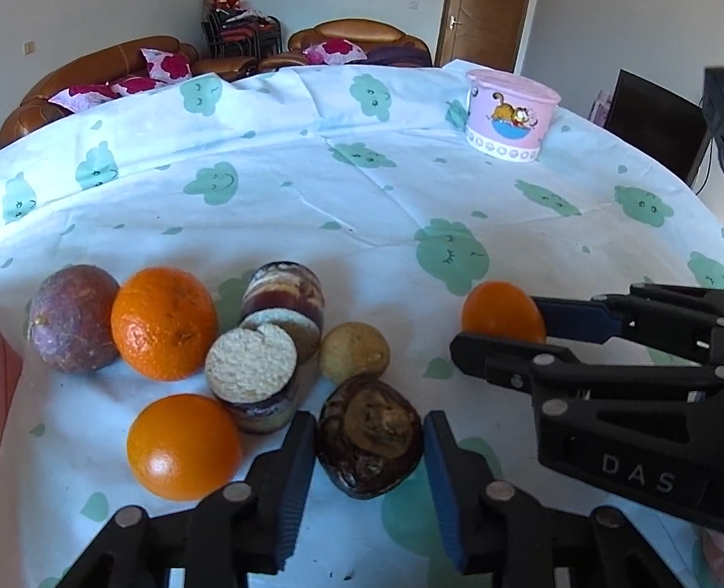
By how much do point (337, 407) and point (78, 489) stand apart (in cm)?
11.0

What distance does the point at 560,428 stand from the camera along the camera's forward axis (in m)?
0.07

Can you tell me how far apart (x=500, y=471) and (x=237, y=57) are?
146.97 inches

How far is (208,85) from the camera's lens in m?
0.31

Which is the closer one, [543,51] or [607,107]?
[607,107]

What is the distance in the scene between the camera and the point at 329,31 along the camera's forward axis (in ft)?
9.77

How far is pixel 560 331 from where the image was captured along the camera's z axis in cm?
15.3

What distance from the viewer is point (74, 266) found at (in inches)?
4.88

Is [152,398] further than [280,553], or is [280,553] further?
[152,398]

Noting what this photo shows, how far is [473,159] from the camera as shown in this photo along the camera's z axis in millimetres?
344

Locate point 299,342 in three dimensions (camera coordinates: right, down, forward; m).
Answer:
(-0.023, 0.018, 0.135)

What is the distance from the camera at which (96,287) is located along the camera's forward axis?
0.12m

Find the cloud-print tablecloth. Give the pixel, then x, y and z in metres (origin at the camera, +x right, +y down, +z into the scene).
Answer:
(320, 204), at (-0.028, -0.060, 0.245)

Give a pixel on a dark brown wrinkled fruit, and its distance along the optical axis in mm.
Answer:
[369,435], 107 mm

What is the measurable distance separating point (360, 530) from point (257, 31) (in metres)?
4.04

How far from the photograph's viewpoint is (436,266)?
0.673 feet

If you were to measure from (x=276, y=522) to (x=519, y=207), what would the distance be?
11.09 inches

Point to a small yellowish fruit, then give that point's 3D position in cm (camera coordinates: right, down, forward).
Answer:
(354, 352), at (-0.3, 2.1, 13.2)

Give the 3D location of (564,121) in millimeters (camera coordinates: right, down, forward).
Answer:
(251, -224, 380)

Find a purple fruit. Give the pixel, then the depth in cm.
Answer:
(73, 317), 11.3 cm

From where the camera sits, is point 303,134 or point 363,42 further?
point 363,42
